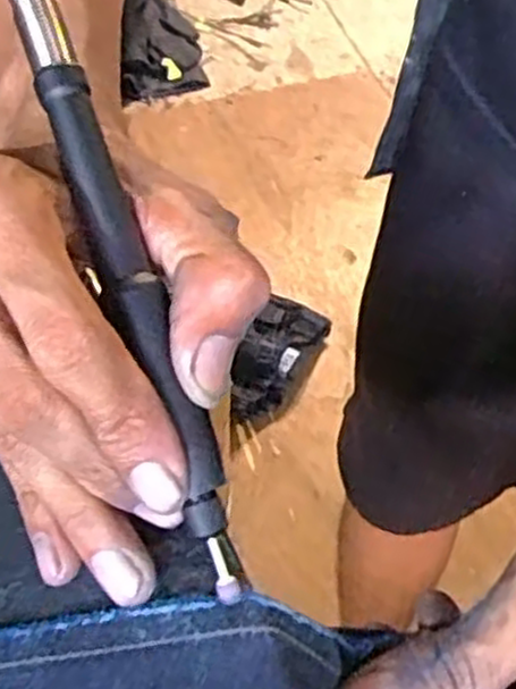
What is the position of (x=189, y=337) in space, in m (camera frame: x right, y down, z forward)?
(-0.017, -0.002, 0.213)

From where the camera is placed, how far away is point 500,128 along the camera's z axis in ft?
1.484

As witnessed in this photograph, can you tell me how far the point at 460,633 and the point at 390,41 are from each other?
2.192 m

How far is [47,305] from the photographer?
0.194m

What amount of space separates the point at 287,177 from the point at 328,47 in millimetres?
533

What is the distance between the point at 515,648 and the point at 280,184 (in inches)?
66.57

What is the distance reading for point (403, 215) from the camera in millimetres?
549

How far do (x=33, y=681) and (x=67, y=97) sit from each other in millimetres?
153

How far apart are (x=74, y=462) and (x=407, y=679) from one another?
10.5 centimetres

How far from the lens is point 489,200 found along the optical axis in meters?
0.480

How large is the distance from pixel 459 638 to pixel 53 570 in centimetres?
10.7

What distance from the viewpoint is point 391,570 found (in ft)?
2.790

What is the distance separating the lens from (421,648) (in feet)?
0.757

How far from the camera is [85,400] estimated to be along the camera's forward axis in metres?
0.198

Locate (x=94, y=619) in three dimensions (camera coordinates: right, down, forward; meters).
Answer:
(-0.043, 0.072, 0.219)

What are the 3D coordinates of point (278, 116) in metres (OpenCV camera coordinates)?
(0.046, -0.539, 2.017)

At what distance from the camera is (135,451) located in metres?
0.206

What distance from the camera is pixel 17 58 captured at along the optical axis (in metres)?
0.285
